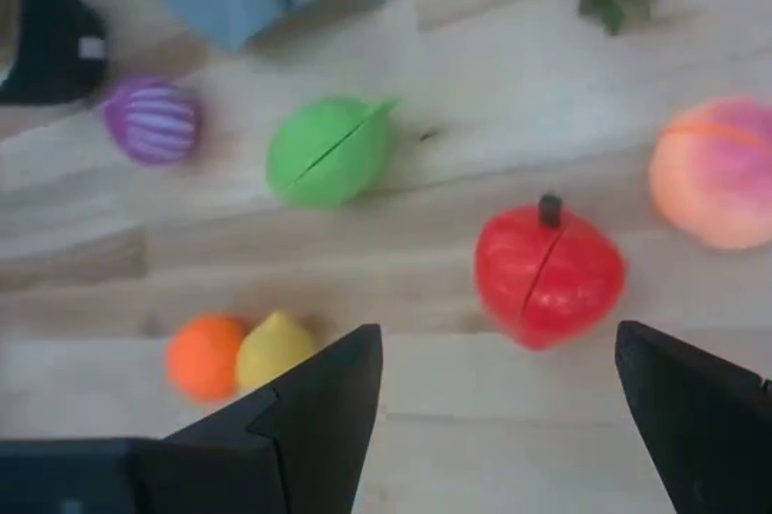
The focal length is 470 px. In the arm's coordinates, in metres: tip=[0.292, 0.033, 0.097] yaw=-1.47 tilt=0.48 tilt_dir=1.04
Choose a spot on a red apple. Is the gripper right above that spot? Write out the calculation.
Red apple: pixel (548, 276)
Spot straight below the gripper: (555, 297)
Offset right in the picture ≈ -0.002 m
Offset up in the picture ≈ 0.007 m
Picture right, in the arm's axes = (cos(yaw), sin(yaw)) = (cos(-1.47), sin(-1.47)) = (0.101, -0.995)
Picture up, in the arm's axes = (-sin(yaw), cos(yaw)) = (0.995, 0.101)
Move = offset right * picture right + offset up * picture up = -0.002 * (0.101, -0.995) + 0.007 * (0.995, 0.101) = (0.007, 0.003) m
Goal = tip + move = (0.292, 0.033) + (0.007, 0.003) = (0.299, 0.036) m
Distance to move = sqrt(0.007^2 + 0.003^2) = 0.008 m
Lined up (within 0.02 m)? 0.008 < 0.02, so yes
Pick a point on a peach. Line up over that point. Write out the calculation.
Peach: pixel (734, 170)
Spot straight below the gripper: (555, 297)
Offset right in the picture ≈ 0.057 m
Offset up in the picture ≈ 0.044 m
Picture right, in the arm's axes = (cos(yaw), sin(yaw)) = (cos(-1.47), sin(-1.47)) = (0.101, -0.995)
Picture up, in the arm's axes = (-sin(yaw), cos(yaw)) = (0.995, 0.101)
Move = offset right * picture right + offset up * picture up = 0.057 * (0.101, -0.995) + 0.044 * (0.995, 0.101) = (0.050, -0.052) m
Goal = tip + move = (0.292, 0.033) + (0.050, -0.052) = (0.342, -0.019) m
Distance to move = sqrt(0.050^2 + (-0.052)^2) = 0.072 m
Lined up before the move (within 0.02 m)? 0.072 >= 0.02, so no
